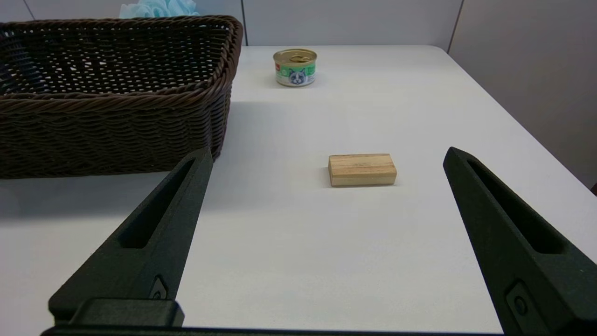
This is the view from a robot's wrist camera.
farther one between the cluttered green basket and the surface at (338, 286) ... Not in this picture
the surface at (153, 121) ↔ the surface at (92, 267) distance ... 23 centimeters
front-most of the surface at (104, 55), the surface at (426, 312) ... The surface at (426, 312)
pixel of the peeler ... Peeler not found
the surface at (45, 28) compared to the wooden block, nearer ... The wooden block
